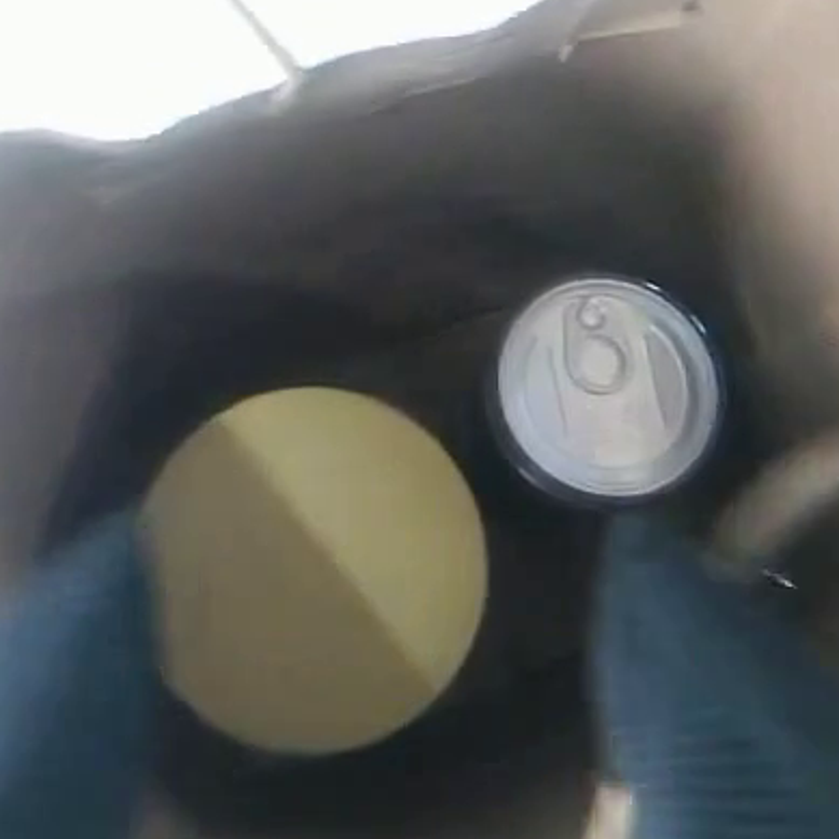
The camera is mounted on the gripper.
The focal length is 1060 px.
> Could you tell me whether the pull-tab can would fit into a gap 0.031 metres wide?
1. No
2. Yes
1. No
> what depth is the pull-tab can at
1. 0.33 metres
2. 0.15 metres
1. 0.33 metres
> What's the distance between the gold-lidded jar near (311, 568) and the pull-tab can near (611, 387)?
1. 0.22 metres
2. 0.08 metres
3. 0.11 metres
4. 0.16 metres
3. 0.11 metres
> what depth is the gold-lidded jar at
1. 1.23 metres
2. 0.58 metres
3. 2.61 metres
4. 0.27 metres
4. 0.27 metres
